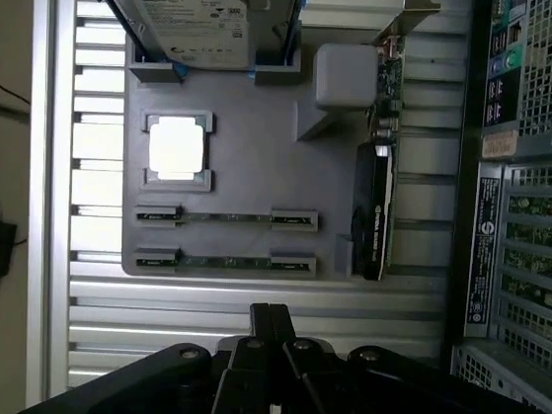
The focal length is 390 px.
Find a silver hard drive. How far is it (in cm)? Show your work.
Pixel: (218, 17)
Edges: (123, 16), (295, 16)
Size in the image = 295 - 123 = 172 px
Real size ≈ 10.0 cm
Depth = focal length × real size / size in the image = 390 × 10.0 / 172 = 22.7 cm
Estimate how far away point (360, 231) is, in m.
0.270
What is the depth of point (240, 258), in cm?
32.4
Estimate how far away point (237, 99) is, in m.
0.318
